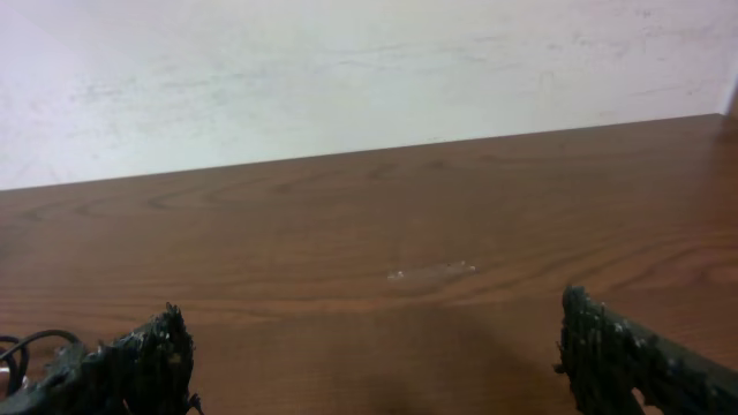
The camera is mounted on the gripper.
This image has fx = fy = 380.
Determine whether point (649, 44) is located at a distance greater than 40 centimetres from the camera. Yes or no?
yes
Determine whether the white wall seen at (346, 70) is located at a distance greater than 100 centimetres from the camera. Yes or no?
no
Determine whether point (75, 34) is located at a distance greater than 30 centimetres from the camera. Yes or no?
yes
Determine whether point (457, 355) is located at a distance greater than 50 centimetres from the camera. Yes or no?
no
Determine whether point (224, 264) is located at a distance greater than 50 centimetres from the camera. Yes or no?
no
